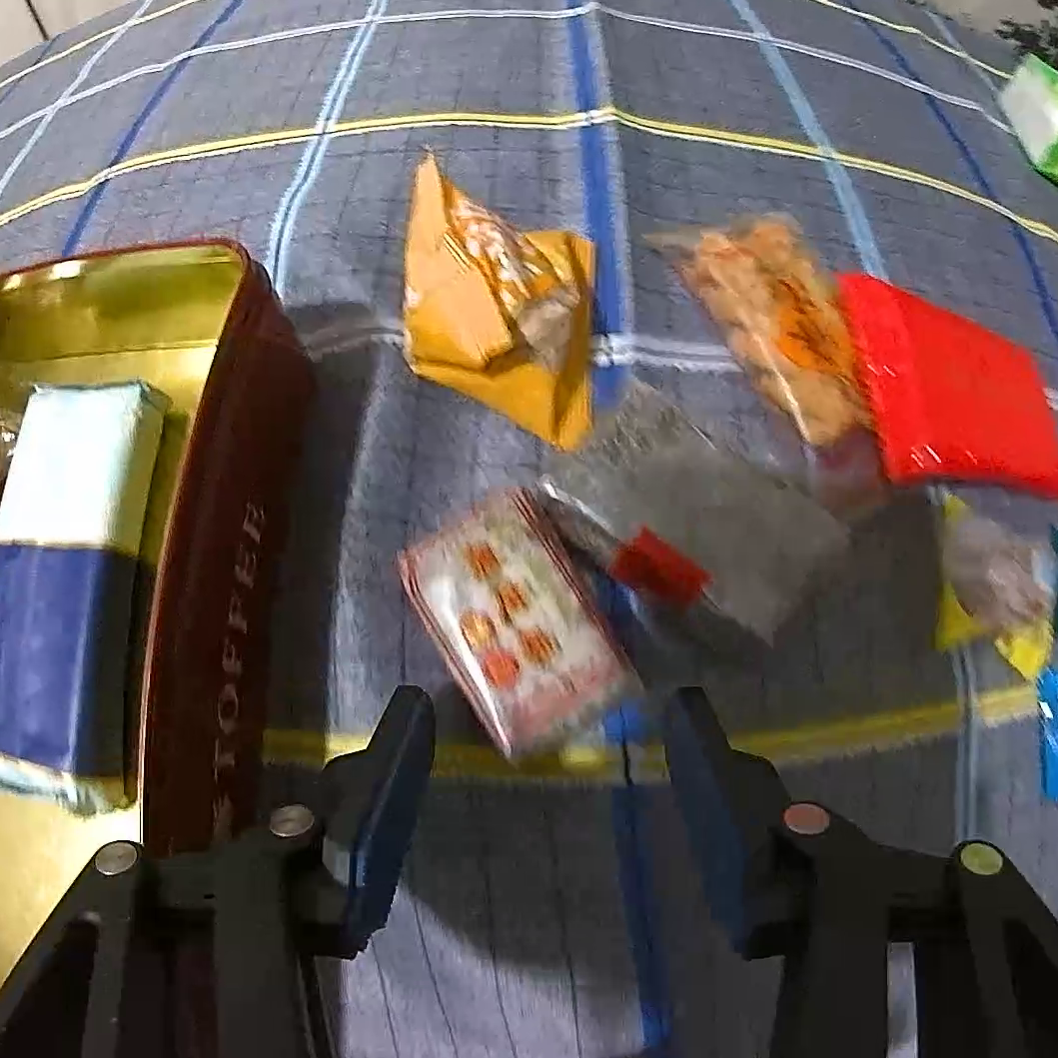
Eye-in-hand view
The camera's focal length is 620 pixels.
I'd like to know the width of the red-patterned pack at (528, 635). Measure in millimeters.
About 33 mm, judging by the image.

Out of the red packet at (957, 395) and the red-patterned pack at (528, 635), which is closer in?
It looks like the red-patterned pack is nearer.

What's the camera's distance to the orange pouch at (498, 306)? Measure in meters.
0.134 m.

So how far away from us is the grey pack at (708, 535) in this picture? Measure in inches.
Maybe 5.0 in.

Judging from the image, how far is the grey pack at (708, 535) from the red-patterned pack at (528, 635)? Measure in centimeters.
Roughly 4.3 cm in a straight line.

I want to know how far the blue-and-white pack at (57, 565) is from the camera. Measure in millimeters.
Roughly 123 mm from the viewpoint.

